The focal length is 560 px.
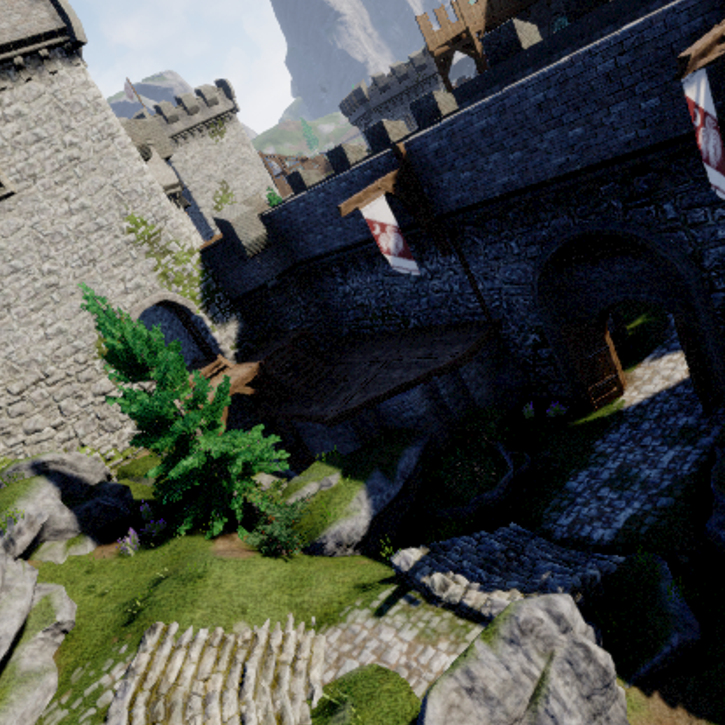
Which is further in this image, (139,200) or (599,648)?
(139,200)

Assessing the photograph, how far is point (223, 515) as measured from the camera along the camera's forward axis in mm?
16936

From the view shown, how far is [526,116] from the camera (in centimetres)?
1518

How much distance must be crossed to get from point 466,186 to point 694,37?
7.07 metres

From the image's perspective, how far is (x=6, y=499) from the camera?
15.6 m

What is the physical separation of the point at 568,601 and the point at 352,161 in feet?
71.9

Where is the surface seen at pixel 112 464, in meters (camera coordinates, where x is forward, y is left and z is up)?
(21.76, 9.64, -3.99)

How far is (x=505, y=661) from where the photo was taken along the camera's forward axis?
365 inches

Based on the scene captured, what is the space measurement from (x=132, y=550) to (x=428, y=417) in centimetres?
1038

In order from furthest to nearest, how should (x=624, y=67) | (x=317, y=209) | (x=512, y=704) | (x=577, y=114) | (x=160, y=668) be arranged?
(x=317, y=209), (x=577, y=114), (x=624, y=67), (x=160, y=668), (x=512, y=704)

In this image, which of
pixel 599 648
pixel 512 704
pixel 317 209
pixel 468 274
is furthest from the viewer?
pixel 317 209

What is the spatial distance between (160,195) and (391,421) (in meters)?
14.0

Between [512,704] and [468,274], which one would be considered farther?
[468,274]

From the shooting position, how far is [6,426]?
20.0 m

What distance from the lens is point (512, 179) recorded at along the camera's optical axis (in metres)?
16.5

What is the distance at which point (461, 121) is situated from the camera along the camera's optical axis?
16585 mm

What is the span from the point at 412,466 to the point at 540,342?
6.61m

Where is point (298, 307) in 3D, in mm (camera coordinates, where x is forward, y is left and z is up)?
(27244, 3050, 2642)

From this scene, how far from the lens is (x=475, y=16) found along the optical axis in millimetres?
34135

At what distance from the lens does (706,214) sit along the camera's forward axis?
1399cm

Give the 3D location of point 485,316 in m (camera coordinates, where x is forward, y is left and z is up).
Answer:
(21.06, -4.67, 1.73)

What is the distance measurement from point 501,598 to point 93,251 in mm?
19854
